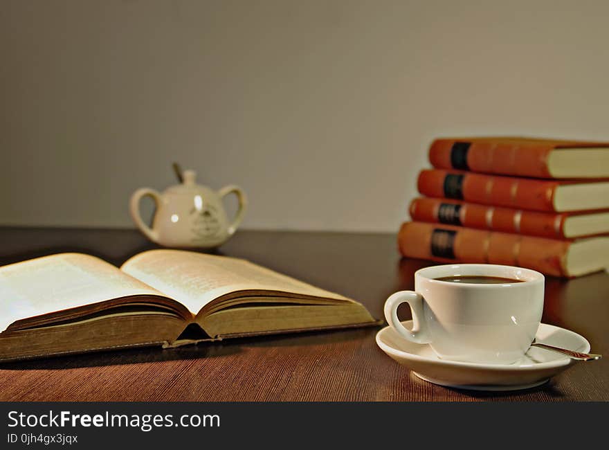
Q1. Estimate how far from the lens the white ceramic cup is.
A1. 78.4 centimetres

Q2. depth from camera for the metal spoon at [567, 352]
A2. 78.8 centimetres

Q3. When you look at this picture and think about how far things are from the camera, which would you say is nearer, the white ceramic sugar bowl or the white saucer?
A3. the white saucer

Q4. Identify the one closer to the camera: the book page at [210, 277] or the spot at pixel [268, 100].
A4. the book page at [210, 277]

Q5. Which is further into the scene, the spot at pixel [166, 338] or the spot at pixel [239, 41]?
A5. the spot at pixel [239, 41]

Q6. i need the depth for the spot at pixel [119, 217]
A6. 197.7 centimetres

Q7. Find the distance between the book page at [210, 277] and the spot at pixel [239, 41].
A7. 96.3 centimetres

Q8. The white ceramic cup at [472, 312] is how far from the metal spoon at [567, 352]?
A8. 7.2 centimetres

